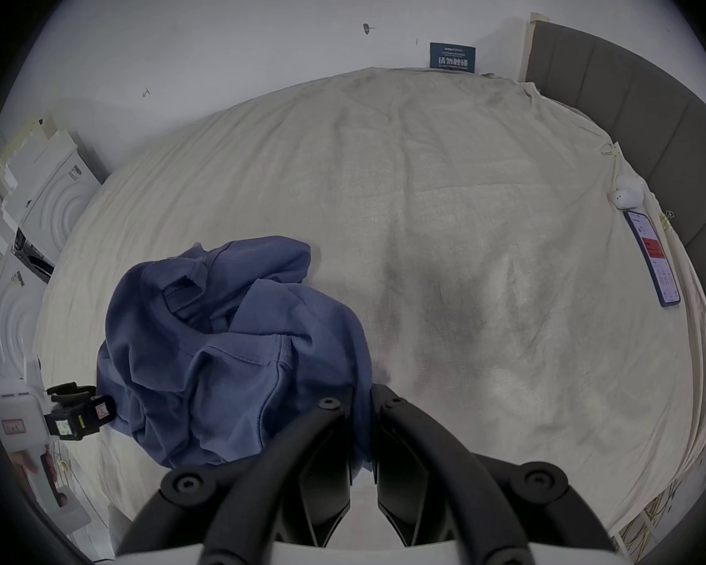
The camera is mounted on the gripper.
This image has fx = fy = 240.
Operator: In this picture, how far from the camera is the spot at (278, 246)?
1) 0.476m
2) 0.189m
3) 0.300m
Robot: 2)
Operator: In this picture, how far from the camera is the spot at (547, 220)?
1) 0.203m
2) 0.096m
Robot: 1)
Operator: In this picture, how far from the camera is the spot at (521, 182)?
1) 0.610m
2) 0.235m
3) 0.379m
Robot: 2)
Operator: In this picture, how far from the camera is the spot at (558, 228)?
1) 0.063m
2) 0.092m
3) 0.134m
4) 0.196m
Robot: 4)
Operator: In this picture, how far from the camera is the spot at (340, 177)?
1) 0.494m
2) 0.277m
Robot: 2)
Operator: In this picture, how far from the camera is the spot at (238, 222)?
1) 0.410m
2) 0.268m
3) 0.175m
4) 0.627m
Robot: 2)
